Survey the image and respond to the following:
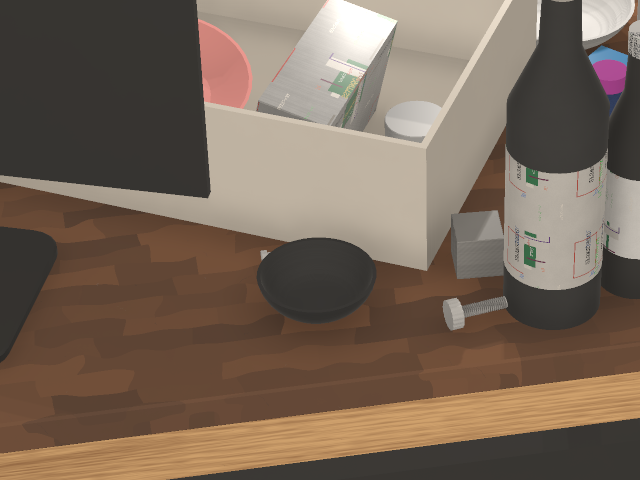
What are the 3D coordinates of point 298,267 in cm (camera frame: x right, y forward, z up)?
(-1.7, 191.3, -2.2)

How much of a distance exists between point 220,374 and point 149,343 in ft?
0.22

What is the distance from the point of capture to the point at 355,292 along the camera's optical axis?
189.3cm

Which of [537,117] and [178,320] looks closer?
[537,117]

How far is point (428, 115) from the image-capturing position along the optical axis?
6.710 ft

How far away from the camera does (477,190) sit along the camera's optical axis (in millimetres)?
2006

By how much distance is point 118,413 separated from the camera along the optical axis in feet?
5.92

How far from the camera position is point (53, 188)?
79.48 inches

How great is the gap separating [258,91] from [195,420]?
0.41m

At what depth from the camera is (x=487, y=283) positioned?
6.261 ft

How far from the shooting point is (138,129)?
5.792 ft

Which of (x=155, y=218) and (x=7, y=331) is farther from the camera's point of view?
(x=155, y=218)

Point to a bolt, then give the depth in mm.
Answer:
(461, 312), 1850 mm

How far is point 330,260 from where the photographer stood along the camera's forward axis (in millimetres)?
1914

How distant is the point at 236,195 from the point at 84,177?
0.18 m

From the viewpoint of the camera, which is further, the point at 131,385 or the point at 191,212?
the point at 191,212

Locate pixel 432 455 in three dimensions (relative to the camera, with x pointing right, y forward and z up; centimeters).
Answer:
(7.1, 151.1, -13.5)

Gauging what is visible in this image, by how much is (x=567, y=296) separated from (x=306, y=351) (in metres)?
0.20
